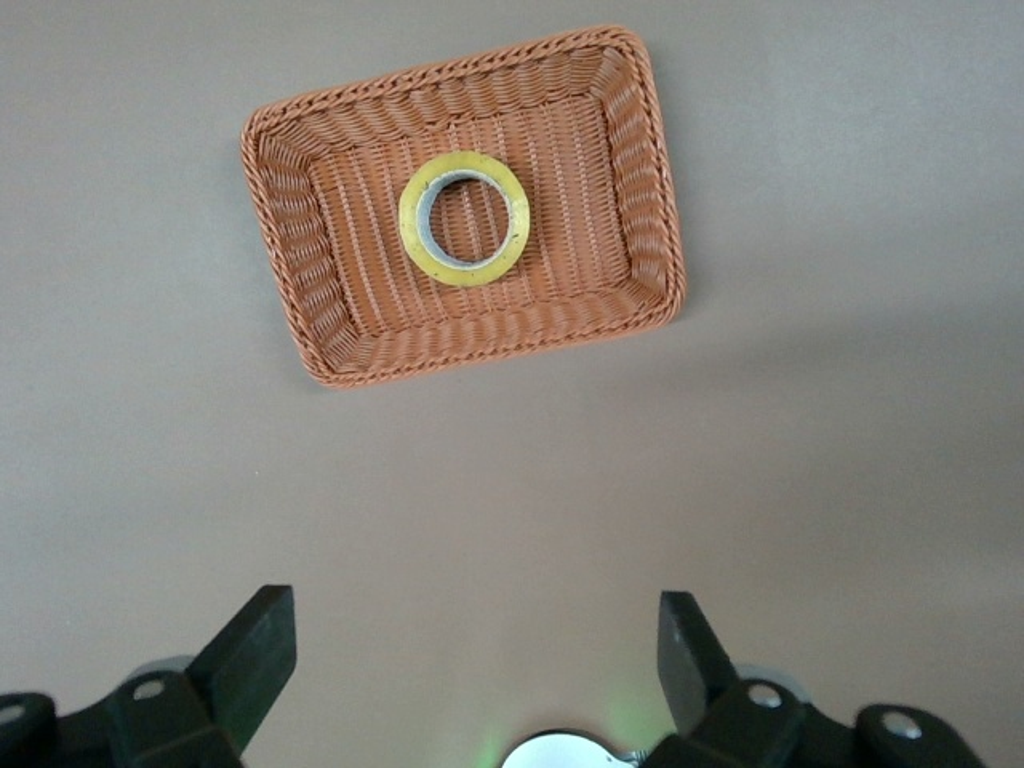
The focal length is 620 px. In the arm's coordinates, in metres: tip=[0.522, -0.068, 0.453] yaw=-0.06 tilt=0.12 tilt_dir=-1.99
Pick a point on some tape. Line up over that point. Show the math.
Tape: pixel (456, 167)
Where the gripper would land: (526, 362)
Error right in the image: about -0.054 m
Error up in the image: about 0.175 m
Image right, in the arm's axes = (cos(yaw), sin(yaw)) = (cos(-0.06), sin(-0.06)) = (0.998, -0.060)
Image up, in the arm's axes = (-sin(yaw), cos(yaw)) = (0.060, 0.998)
Move = error right * image right + error up * image up = -0.054 * (0.998, -0.060) + 0.175 * (0.060, 0.998) = (-0.043, 0.178) m
New position = tip + move = (0.522, -0.068) + (-0.043, 0.178) = (0.479, 0.110) m
Length of the move = sqrt((-0.043)^2 + 0.178^2) = 0.183 m
Lined up before moving (within 0.02 m)? 0.183 >= 0.02, so no
